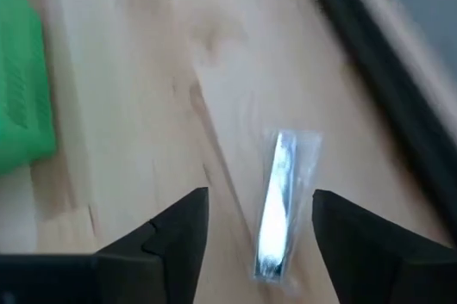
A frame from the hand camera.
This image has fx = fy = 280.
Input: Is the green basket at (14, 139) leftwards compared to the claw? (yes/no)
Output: Yes
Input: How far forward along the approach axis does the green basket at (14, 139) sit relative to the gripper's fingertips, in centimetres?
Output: Around 4.8 centimetres to go.
